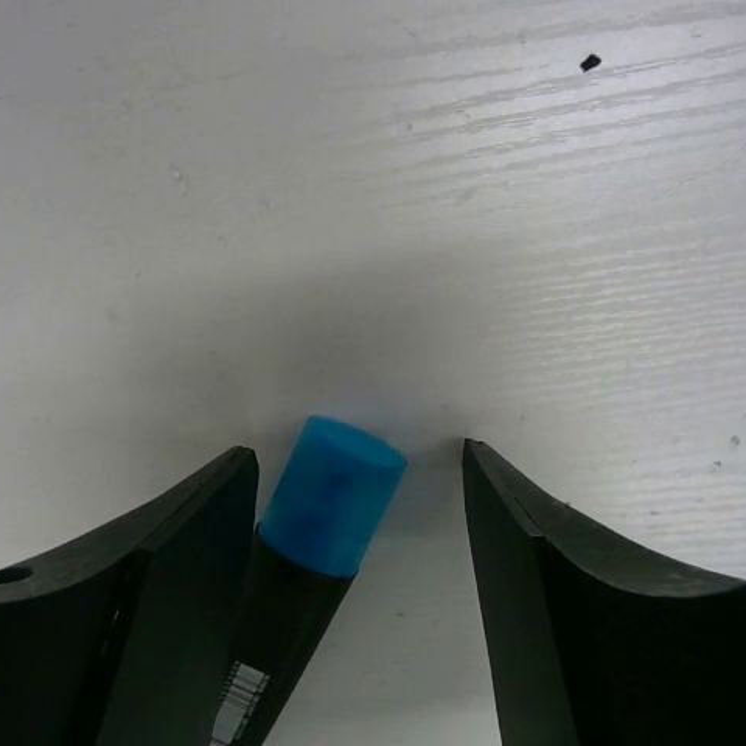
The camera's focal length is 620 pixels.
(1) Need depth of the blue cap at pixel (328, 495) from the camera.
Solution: In camera coordinates, the blue cap at pixel (328, 495) has a depth of 14.4cm.
